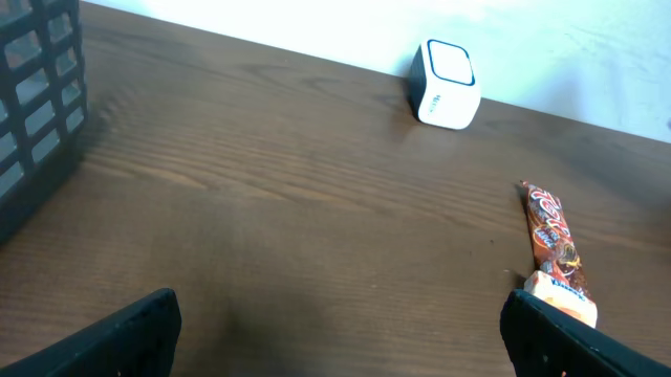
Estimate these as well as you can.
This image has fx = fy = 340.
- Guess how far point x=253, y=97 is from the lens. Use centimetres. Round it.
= 43
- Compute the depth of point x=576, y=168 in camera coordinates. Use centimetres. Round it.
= 54
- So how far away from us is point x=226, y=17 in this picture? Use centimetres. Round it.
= 54
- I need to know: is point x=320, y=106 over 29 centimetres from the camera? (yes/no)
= Yes
